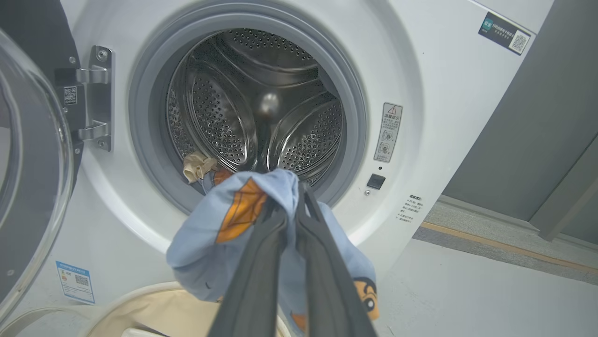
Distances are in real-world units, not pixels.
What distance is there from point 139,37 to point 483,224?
6.246ft

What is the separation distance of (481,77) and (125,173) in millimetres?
518

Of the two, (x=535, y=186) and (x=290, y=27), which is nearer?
(x=290, y=27)

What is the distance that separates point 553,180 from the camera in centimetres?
155.0

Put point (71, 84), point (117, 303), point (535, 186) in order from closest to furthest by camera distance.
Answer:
point (71, 84)
point (117, 303)
point (535, 186)

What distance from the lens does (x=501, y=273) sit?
3.944 ft

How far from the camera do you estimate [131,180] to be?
0.351 metres

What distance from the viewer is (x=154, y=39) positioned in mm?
271

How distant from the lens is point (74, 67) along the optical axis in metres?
0.240

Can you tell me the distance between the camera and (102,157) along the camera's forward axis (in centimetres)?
32.8

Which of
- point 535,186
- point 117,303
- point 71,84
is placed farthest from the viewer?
point 535,186

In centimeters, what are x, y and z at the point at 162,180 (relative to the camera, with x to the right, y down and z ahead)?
(-21.6, 2.8, 36.1)

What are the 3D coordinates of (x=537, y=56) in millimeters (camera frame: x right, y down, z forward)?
(1306, -582, 1175)

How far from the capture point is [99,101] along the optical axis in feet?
0.948

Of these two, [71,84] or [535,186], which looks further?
[535,186]

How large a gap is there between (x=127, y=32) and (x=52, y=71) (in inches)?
3.62

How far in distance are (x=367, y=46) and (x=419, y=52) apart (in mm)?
62

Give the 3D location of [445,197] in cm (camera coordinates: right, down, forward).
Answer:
(97.1, 22.5, 149.6)

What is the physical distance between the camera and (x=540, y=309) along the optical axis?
1013mm

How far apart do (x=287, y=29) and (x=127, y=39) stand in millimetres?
195

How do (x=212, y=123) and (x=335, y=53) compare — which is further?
(x=212, y=123)

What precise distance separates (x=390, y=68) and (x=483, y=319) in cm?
109.9

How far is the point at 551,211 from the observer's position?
5.183 feet
